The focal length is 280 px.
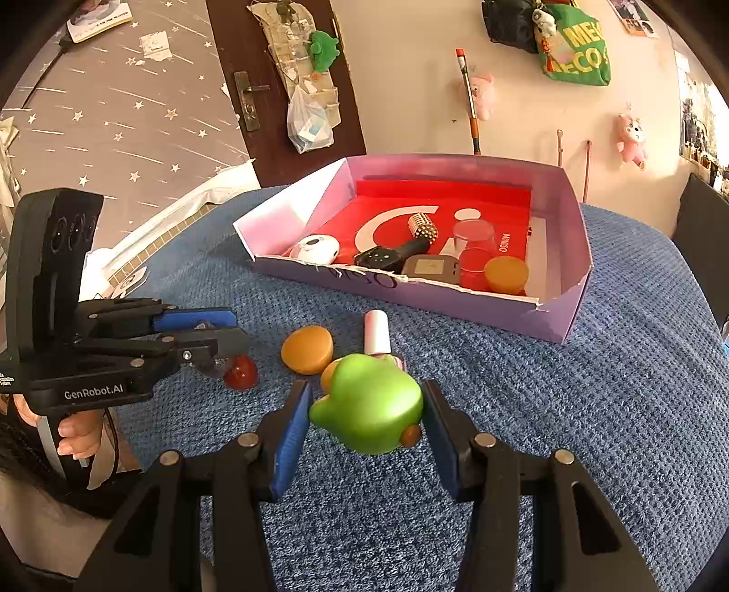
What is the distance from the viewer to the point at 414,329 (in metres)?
0.202

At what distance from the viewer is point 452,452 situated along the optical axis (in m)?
0.071

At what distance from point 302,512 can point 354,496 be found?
31mm

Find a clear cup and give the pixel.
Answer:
[474,242]

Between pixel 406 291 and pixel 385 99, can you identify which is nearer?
pixel 406 291

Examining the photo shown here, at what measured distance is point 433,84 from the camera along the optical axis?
3.188 feet

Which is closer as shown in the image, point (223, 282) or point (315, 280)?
point (315, 280)

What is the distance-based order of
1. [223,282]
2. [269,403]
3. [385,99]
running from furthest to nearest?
1. [385,99]
2. [223,282]
3. [269,403]

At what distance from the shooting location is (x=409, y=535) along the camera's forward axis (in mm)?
105

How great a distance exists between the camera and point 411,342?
193 mm

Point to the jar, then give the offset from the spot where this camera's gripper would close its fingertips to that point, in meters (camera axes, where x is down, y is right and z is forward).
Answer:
(239,371), offset (-0.003, -0.078, 0.027)

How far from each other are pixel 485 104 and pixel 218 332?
132.4 cm

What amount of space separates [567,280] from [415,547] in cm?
21.2

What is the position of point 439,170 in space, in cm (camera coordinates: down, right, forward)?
(-19.3, 9.9, 32.6)

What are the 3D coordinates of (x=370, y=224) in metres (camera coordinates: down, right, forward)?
(-0.116, 0.007, 0.338)

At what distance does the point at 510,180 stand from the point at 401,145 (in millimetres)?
1287

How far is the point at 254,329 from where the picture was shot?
0.786ft

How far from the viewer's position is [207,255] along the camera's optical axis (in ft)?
1.303

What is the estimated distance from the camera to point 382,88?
1.103 meters
